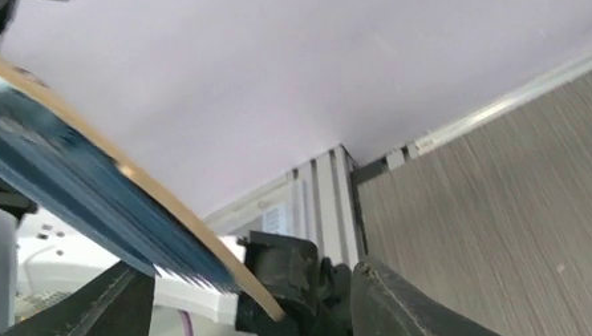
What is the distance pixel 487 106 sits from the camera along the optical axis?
0.725 m

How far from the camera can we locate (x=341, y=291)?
596 millimetres

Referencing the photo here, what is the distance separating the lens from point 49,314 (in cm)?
9.7

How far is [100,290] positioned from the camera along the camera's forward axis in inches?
4.34

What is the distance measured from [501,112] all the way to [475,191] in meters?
0.119

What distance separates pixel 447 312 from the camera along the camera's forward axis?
3.99 inches

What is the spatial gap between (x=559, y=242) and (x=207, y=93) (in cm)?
44.2

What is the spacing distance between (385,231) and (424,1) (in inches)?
10.40

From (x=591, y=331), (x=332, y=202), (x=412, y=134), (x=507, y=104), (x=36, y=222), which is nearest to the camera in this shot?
(x=591, y=331)

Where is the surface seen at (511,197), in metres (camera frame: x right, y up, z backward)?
(0.207, -0.029, -0.567)

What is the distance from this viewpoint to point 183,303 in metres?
0.483

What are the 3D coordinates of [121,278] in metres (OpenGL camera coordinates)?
(-0.037, -0.023, -0.118)

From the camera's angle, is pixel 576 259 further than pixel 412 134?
No

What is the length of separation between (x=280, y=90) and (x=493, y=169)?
0.278m

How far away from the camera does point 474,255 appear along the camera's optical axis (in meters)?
0.545

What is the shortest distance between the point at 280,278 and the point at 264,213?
319 mm

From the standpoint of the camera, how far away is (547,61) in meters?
0.719

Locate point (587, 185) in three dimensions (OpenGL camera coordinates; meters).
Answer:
(0.260, -0.016, -0.528)

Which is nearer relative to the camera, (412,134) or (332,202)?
(332,202)

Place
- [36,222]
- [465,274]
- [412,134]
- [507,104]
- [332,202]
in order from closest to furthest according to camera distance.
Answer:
[36,222]
[465,274]
[507,104]
[332,202]
[412,134]

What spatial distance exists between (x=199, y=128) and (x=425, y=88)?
297 millimetres

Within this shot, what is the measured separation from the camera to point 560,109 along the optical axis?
1.996 feet

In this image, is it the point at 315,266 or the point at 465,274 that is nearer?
the point at 315,266
